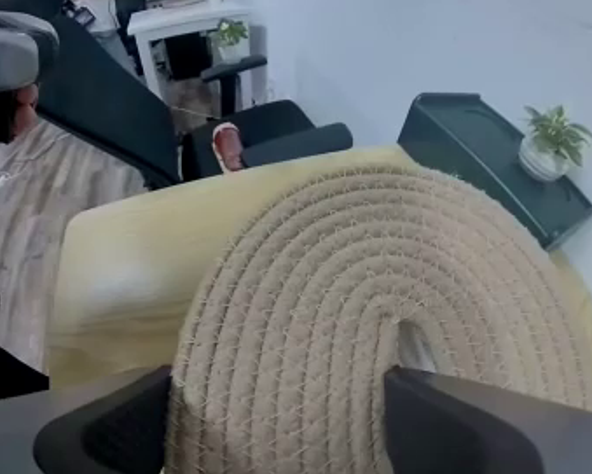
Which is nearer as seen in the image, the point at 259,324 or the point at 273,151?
the point at 259,324

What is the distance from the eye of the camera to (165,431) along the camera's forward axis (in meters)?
0.069

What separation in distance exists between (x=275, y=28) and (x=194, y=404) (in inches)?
55.50

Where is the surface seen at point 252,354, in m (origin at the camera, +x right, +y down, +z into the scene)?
(-0.015, 0.040, 0.084)

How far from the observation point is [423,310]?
0.097 m

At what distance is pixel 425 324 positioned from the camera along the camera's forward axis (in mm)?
96

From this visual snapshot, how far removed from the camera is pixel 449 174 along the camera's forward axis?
0.963 ft

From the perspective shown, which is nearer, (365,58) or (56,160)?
(365,58)

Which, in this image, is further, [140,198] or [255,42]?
[255,42]

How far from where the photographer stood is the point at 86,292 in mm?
216

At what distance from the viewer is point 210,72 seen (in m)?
0.787

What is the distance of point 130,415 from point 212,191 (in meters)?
0.269

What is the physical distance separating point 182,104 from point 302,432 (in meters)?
2.291

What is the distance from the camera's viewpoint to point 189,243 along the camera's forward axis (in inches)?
10.08

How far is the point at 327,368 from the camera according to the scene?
8.6 cm

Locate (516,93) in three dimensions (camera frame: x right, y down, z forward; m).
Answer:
(0.310, -0.201, 0.284)

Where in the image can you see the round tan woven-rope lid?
(344, 280)

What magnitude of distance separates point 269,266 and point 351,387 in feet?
0.170
